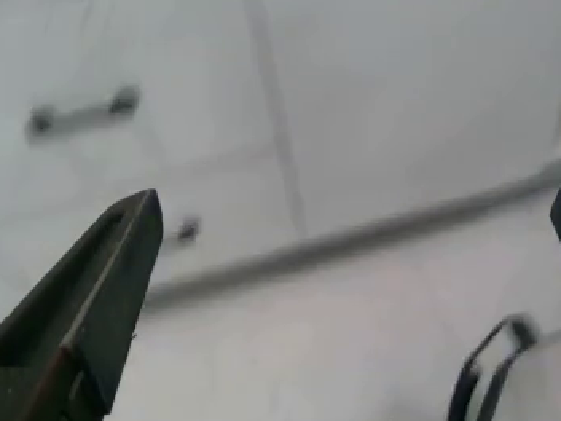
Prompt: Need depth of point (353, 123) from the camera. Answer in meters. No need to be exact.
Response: About 0.62m.

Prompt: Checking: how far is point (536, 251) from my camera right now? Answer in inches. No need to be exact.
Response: About 32in.

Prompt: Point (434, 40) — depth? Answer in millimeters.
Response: About 566mm.

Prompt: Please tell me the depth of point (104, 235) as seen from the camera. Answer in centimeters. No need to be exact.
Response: About 11cm.

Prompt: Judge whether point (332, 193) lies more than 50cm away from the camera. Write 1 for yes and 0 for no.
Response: 1

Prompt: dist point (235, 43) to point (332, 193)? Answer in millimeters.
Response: About 265mm.

